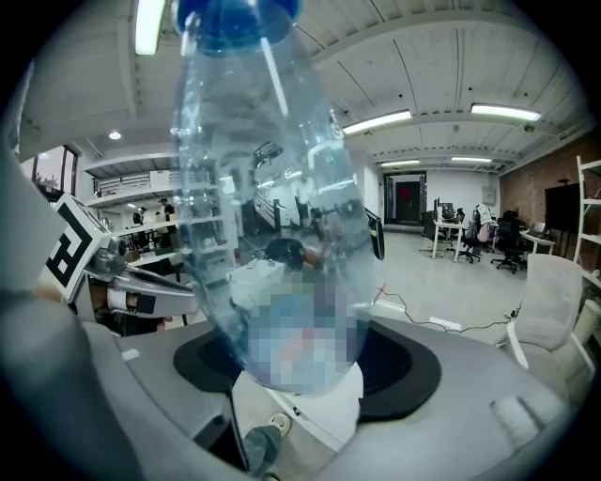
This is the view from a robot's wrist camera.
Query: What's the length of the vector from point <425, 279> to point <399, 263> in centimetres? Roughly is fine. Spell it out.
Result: Sixty-eight centimetres.
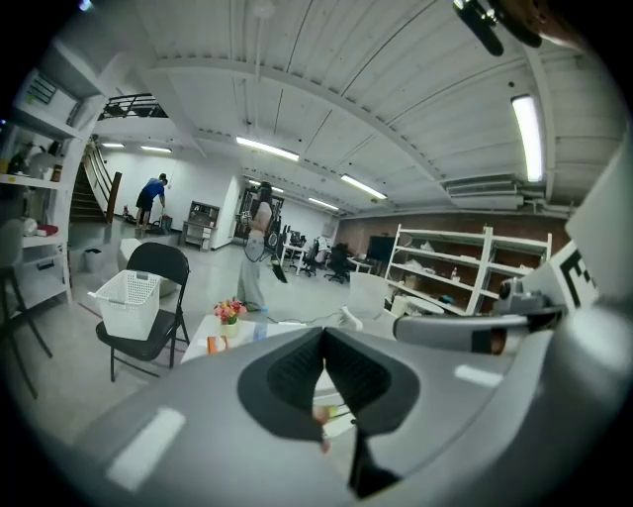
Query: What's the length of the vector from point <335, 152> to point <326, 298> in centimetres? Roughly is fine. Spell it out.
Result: Two hundred ninety-six centimetres.
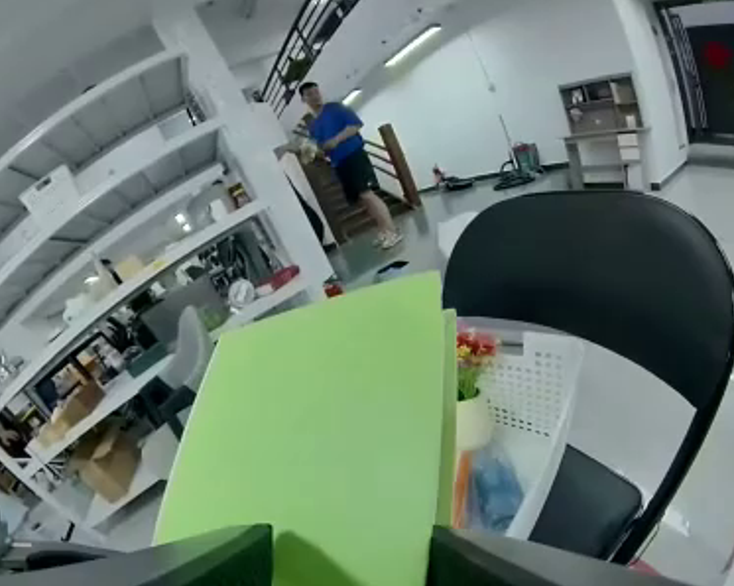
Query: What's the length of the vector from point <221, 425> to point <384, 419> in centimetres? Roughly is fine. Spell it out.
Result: Eight centimetres.
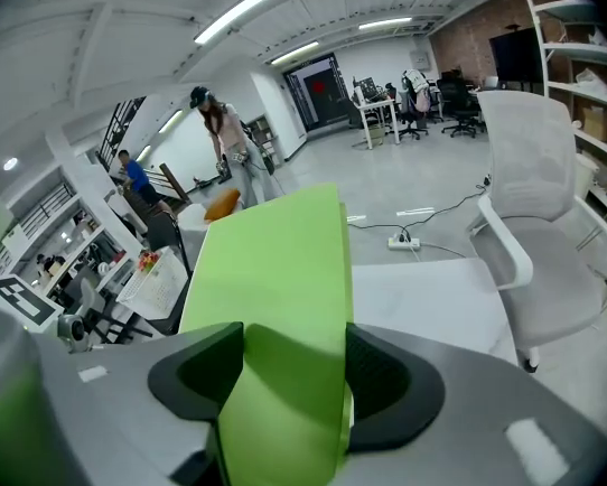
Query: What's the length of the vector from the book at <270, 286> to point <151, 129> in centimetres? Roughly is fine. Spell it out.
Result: Six hundred sixty-six centimetres.
